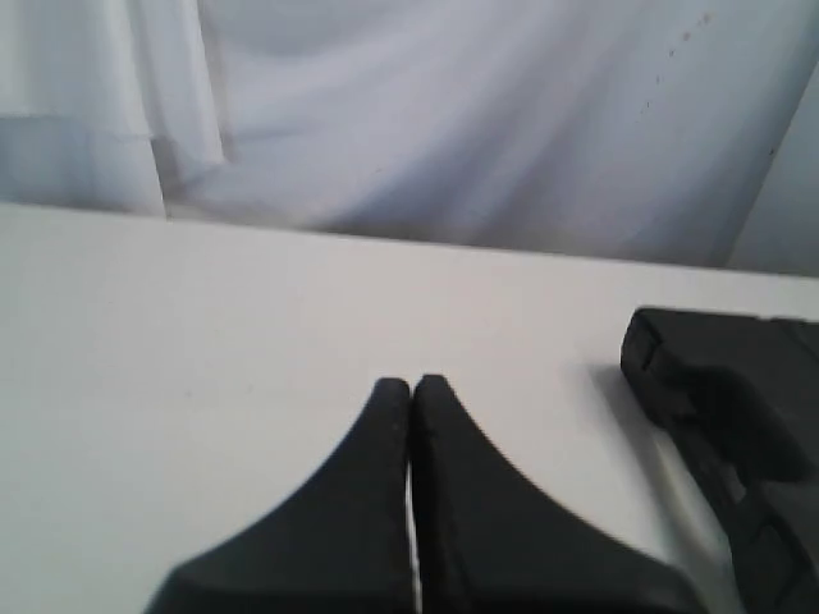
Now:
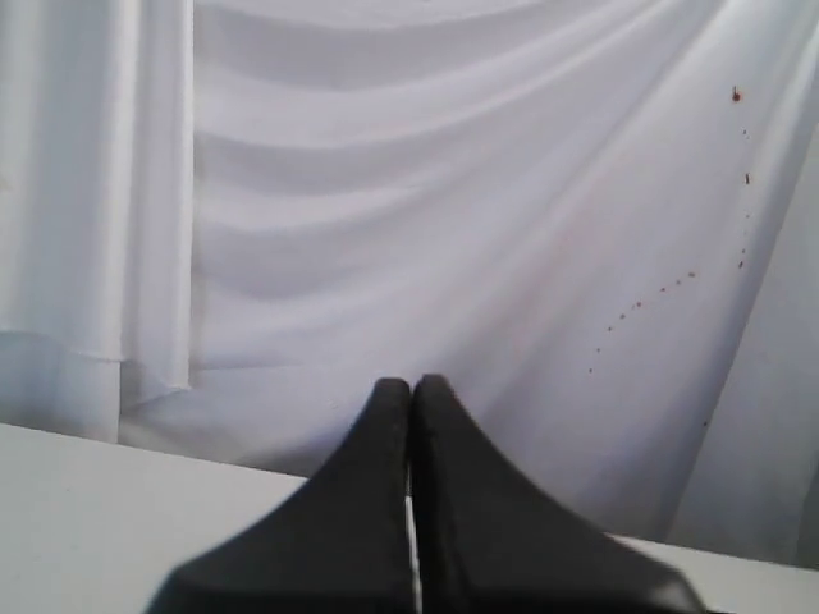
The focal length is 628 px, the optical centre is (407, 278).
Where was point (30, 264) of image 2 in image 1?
[30, 37]
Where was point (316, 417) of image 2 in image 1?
[357, 183]
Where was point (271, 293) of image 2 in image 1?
[292, 49]
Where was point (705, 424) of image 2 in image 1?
[773, 153]
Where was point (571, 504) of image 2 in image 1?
[623, 249]
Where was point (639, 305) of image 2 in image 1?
[708, 21]
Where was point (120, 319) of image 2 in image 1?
[138, 91]
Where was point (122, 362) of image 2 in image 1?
[152, 139]
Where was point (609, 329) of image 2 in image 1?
[672, 55]
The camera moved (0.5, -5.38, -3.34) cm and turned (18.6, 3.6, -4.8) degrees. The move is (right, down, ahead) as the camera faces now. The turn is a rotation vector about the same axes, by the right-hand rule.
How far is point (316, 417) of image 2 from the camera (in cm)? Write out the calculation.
Match in image 1: (357, 183)
Lens distortion: small
With the camera's turn undone = (357, 183) rotated by (-18.6, -3.6, 4.8) degrees = (316, 383)
Parallax in y = 383 - 417 = -34 px
Pixels from centre = 383 - 278 = 105 px
Depth = (focal length * move down - pixels from centre * move ahead) / parallax = (628 * (-5.38) - 105 * (-3.34)) / (-34) = (-3378.64 - (-350.7)) / (-34) = -3027.94 / (-34) = 89.1 cm
